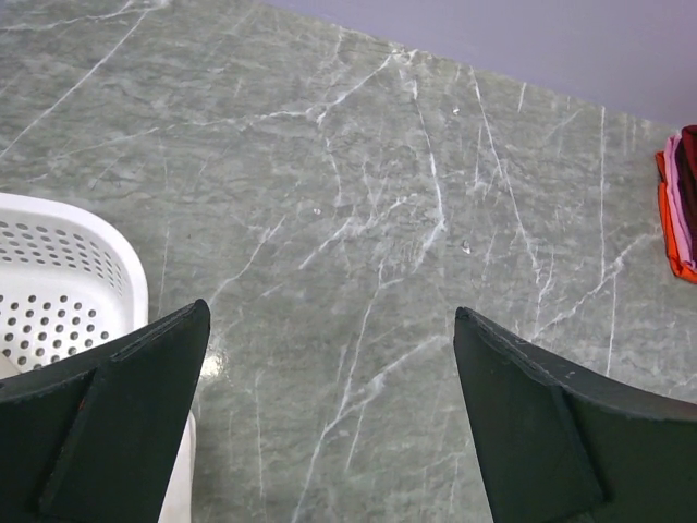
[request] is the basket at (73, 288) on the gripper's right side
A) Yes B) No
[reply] B
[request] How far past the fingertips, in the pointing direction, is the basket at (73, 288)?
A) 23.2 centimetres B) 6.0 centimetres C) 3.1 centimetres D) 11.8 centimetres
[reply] D
